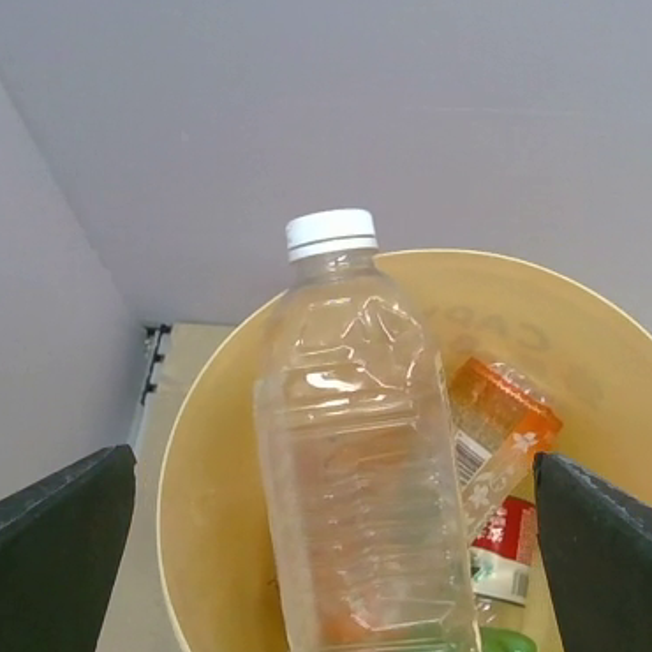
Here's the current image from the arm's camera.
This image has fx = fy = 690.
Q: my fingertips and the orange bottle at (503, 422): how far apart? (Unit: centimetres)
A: About 22.1 cm from the orange bottle at (503, 422).
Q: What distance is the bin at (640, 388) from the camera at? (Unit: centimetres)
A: Maybe 32.3 cm.
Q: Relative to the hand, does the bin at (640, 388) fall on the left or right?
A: Right, that's it.
